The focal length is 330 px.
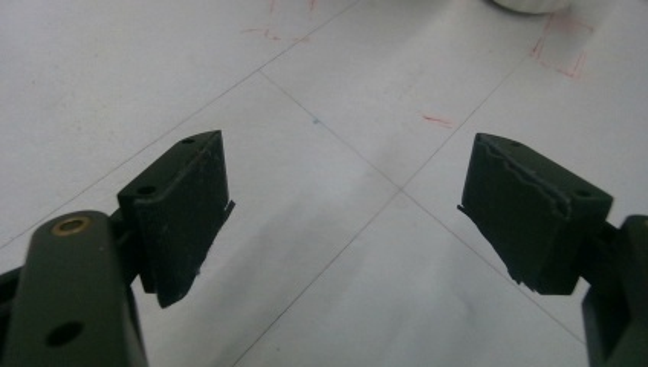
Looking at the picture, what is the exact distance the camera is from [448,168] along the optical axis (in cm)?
14.9

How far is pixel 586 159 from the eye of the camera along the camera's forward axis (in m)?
0.15

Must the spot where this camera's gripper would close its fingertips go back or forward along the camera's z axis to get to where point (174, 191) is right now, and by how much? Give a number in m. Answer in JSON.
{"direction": "back", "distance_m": 0.032}

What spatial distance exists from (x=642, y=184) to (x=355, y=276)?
13.7 cm

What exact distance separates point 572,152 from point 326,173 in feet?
0.38

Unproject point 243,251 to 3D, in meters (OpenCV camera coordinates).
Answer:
(-0.031, 0.026, 0.130)

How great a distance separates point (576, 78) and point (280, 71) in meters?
0.15

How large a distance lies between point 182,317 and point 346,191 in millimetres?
79

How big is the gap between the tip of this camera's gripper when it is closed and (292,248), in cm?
4.2

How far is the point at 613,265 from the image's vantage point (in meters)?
0.06

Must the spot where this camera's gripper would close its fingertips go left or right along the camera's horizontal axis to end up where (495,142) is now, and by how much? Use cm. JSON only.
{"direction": "right", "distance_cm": 4.1}

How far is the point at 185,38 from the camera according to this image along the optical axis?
0.18m

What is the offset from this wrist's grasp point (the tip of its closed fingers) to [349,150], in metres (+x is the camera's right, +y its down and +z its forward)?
(0.007, -0.010, 0.044)

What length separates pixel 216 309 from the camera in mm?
120

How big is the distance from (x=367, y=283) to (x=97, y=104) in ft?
0.49

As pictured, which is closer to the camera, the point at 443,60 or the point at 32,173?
the point at 32,173

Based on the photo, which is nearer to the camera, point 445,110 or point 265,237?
point 265,237

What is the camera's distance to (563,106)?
6.47 inches

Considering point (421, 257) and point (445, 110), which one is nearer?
point (421, 257)

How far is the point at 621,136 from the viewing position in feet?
0.52

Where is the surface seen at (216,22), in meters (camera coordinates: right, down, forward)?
(-0.060, -0.089, 0.182)

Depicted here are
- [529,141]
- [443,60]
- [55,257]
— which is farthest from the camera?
[443,60]

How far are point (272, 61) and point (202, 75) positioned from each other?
0.04 meters

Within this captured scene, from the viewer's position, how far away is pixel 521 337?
0.395 ft

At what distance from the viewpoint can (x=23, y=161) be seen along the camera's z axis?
0.464 ft

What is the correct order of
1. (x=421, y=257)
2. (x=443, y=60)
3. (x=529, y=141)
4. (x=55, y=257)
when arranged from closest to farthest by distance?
(x=55, y=257), (x=421, y=257), (x=529, y=141), (x=443, y=60)

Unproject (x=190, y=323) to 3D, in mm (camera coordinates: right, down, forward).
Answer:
(-48, 50, 118)
